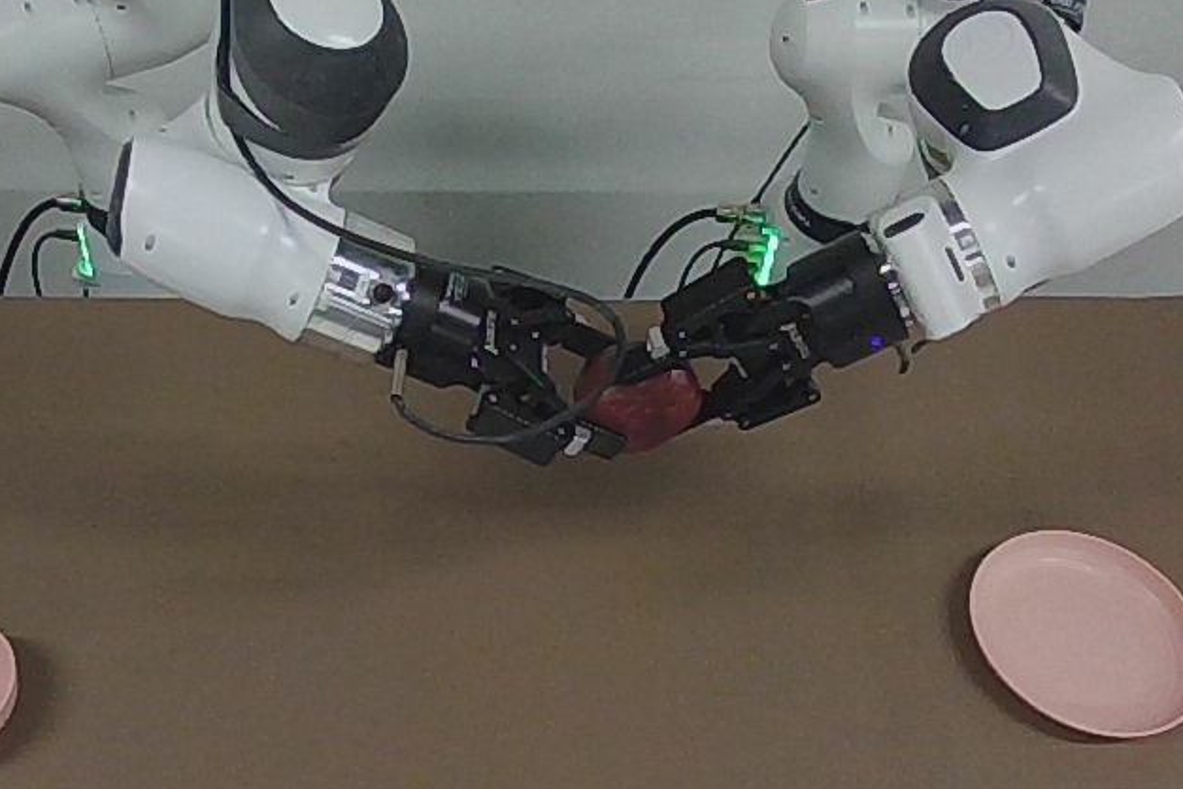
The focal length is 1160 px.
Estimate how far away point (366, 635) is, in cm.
99.4
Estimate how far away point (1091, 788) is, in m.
0.921
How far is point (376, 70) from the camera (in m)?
0.638
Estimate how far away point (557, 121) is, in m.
1.824
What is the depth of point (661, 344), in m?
0.727
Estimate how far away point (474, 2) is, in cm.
165.7
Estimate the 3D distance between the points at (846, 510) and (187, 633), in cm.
60.9
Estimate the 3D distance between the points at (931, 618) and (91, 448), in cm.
78.8
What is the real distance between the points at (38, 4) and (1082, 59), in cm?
88.8
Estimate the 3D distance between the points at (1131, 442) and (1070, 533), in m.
0.164
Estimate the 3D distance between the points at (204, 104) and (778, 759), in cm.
64.9
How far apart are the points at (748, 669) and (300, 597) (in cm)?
39.0
